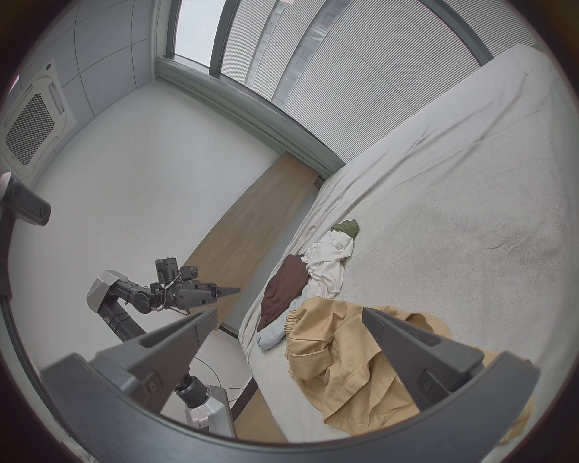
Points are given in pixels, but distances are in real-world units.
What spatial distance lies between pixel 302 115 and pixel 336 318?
1.455m

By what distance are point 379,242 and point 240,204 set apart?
94.7 centimetres

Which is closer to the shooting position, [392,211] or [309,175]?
[392,211]

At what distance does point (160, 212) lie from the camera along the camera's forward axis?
0.880 meters

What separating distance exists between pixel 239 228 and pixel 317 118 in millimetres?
1078

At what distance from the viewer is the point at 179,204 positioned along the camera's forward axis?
95.4 centimetres

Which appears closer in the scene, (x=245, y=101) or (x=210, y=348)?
(x=210, y=348)

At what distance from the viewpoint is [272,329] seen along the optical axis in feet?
1.505

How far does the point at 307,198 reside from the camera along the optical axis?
139.7cm

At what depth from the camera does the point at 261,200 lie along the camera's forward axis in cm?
115.1

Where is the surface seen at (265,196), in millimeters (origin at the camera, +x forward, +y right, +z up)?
(1174, -176, 277)

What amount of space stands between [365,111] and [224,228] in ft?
4.225

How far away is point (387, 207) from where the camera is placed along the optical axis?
0.432 m

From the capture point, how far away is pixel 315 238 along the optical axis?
76.0cm

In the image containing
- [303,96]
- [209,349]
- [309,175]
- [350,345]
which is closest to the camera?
[350,345]

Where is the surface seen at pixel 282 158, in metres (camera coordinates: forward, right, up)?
(1.346, -0.059, 0.676)

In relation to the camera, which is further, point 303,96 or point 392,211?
point 303,96

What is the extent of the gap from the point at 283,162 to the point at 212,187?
64.8 cm

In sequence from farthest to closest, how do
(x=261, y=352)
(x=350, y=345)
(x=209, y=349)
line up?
(x=209, y=349) > (x=261, y=352) > (x=350, y=345)

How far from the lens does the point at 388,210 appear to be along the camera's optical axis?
42.4cm

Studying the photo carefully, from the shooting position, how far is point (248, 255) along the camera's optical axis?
100.1 centimetres

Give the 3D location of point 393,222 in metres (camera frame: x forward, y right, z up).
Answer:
(0.375, 0.284, 0.027)

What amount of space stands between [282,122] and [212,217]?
37.05 inches
